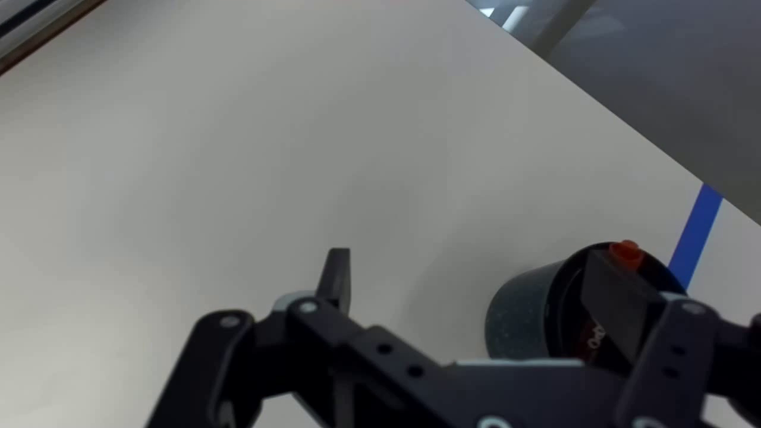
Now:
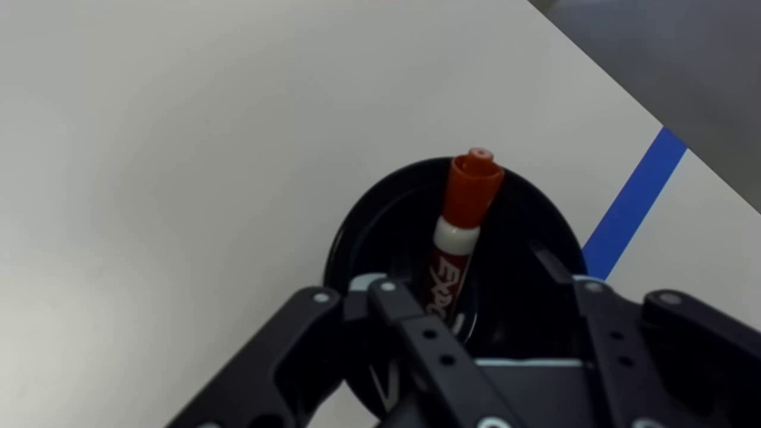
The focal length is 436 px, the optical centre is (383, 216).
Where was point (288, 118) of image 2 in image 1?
[446, 211]
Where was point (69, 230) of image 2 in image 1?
hidden
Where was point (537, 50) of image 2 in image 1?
[604, 135]
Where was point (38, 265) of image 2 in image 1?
hidden
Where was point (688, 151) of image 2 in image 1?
[724, 200]
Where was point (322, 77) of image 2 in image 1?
[462, 177]
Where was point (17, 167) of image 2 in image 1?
[280, 268]
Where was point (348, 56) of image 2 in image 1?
[477, 158]
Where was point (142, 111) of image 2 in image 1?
[351, 218]
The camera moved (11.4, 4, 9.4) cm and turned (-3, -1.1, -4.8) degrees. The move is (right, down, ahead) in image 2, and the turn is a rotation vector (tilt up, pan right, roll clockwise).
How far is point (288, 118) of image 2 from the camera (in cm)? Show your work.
Same point in image 1: (446, 211)
Lens distortion: small
Without the rotation = (446, 211) rotated by (3, 1.1, 4.8) degrees = (456, 194)
Shift in x = 456 − 288 = 168 px
Pixels from centre = 456 − 383 = 73 px
Depth = (focal length × move right − pixels from centre × move ahead) / shift = (436 × 11.4 − 73 × 9.4) / 168 = (4970.4 − 686.2) / 168 = 4284.2 / 168 = 25.5 cm
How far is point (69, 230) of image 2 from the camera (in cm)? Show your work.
Same point in image 1: hidden, so can't triangulate
Estimated depth ≈ 21.7 cm
